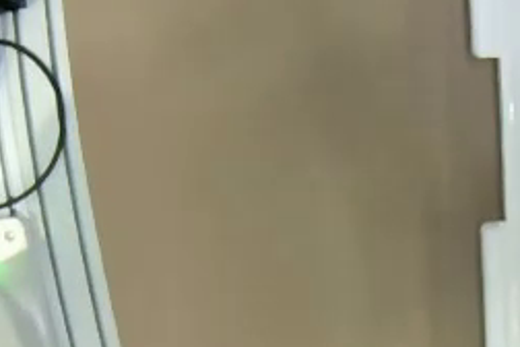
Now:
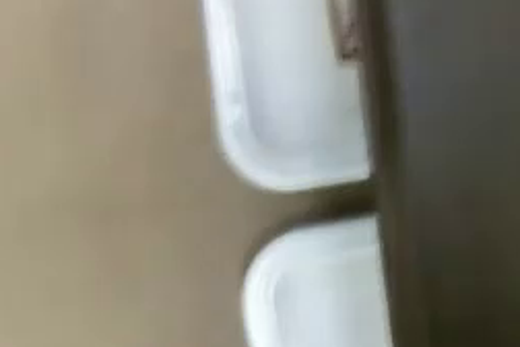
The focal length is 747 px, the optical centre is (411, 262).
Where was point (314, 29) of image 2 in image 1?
out of view
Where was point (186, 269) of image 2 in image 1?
out of view
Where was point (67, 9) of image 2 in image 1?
out of view
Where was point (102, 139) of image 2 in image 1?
out of view
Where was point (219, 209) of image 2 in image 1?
out of view
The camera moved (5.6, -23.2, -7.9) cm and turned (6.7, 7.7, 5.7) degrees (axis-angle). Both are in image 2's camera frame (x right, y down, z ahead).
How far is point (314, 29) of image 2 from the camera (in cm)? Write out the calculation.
Same point in image 1: out of view, so can't triangulate
Depth by eye ≈ 46.4 cm
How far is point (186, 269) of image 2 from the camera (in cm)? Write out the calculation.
Same point in image 1: out of view, so can't triangulate
Depth by eye ≈ 48.3 cm
